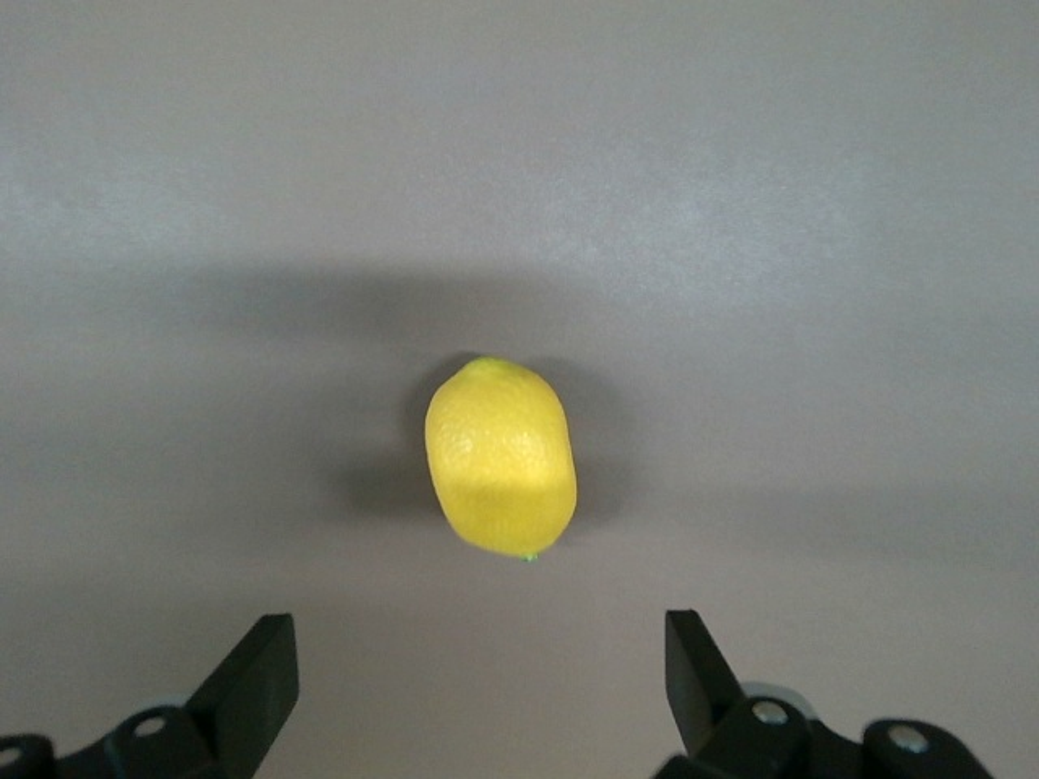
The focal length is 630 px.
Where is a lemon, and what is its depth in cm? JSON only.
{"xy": [500, 456], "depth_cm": 24.5}
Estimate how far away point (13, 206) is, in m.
0.287
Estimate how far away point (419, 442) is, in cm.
30.1
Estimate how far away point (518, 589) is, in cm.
31.3
